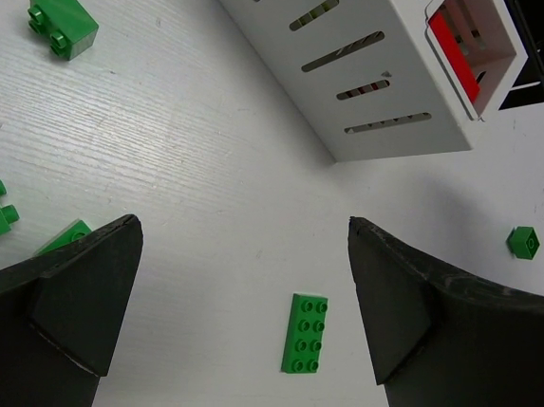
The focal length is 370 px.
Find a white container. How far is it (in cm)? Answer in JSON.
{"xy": [334, 20], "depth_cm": 23.4}
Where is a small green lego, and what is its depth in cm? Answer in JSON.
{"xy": [522, 241], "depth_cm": 49.0}
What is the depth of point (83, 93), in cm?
23.9
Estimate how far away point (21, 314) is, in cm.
7.4
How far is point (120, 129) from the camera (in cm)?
25.0
